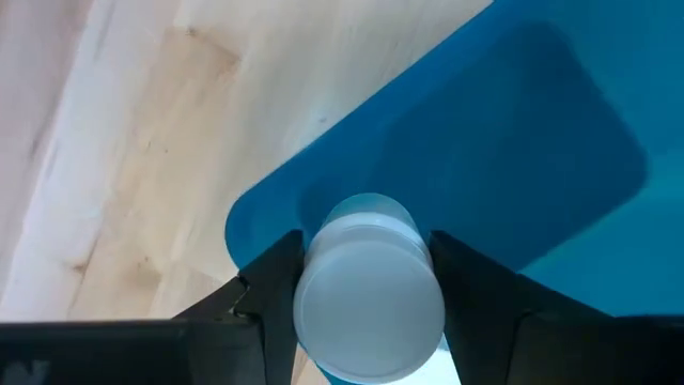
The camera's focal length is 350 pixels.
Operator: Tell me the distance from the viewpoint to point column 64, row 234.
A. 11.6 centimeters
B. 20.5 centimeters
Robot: B. 20.5 centimeters
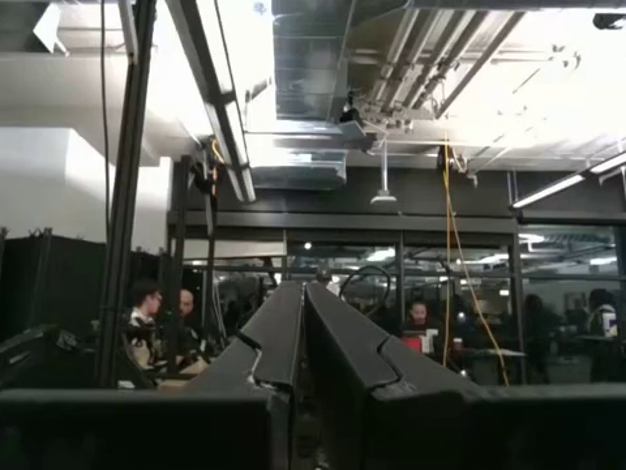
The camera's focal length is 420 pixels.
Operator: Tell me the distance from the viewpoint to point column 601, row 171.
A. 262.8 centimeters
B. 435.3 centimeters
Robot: B. 435.3 centimeters
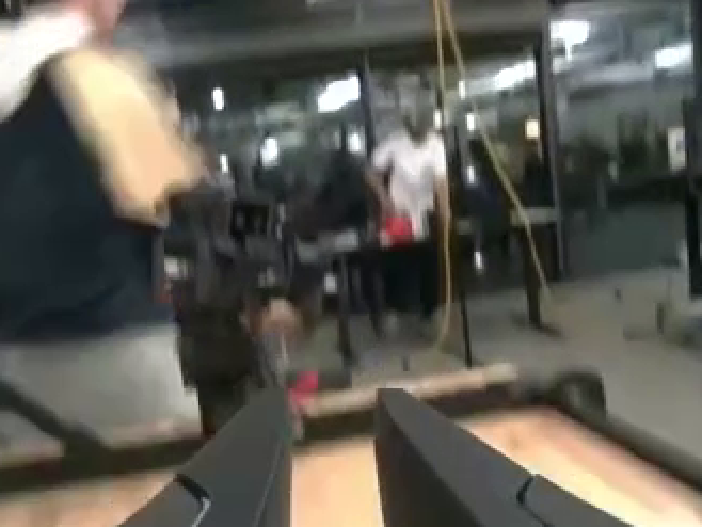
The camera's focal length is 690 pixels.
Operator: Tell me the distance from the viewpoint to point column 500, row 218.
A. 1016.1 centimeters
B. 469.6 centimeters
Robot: B. 469.6 centimeters
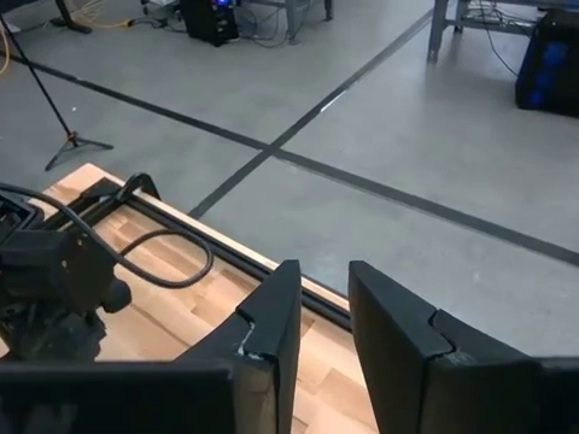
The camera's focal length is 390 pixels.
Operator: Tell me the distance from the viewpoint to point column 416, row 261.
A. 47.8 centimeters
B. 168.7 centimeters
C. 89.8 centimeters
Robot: B. 168.7 centimeters
